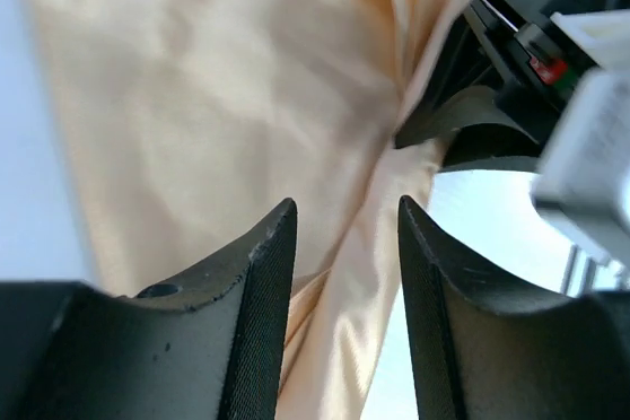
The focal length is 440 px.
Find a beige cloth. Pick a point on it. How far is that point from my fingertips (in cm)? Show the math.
Where the fingertips would meet: pixel (343, 206), depth ≈ 14.9 cm
Beige cloth: pixel (227, 80), depth ≈ 22.9 cm
Ahead = object depth - fingertip depth = 22.9 - 14.9 = 8.0 cm
Right of the fingertips ≈ -6.1 cm
Down from the fingertips ≈ -5.5 cm
Straight-line distance = √(ahead² + right² + down²) = √(8.0² + (-6.1)² + (-5.5)²) = 11.5 cm
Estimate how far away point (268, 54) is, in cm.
24.0
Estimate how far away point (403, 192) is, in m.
0.23
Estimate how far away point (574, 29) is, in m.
0.12
